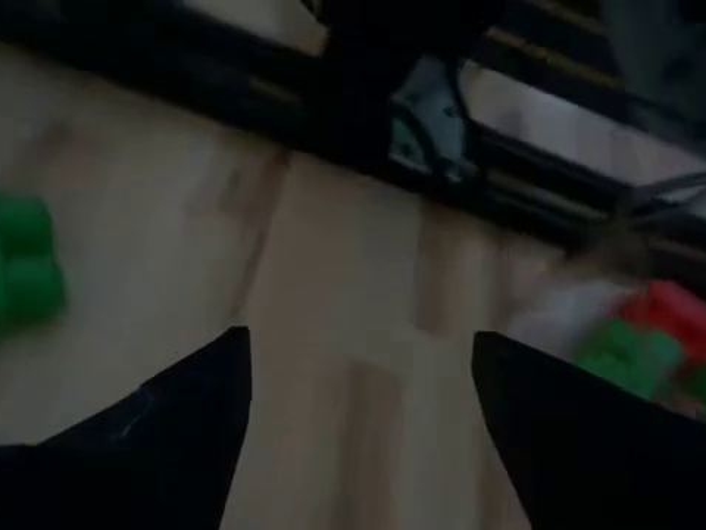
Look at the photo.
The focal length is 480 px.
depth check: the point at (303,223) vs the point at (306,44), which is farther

The point at (306,44).

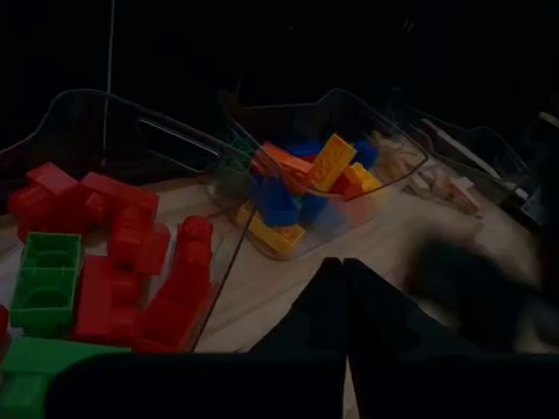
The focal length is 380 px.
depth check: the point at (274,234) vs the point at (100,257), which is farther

The point at (274,234).

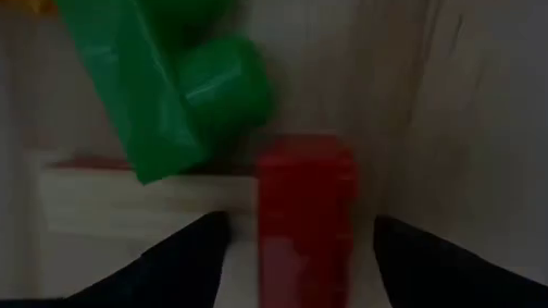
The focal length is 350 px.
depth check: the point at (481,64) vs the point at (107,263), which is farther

The point at (107,263).

